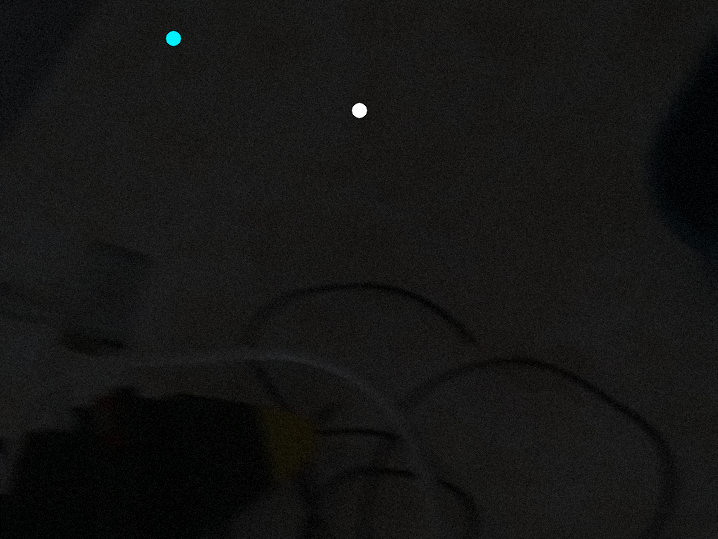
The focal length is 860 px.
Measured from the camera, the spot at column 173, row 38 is 678 mm away.
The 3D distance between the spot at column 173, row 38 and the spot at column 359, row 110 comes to 206 mm.
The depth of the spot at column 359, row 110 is 543 mm.
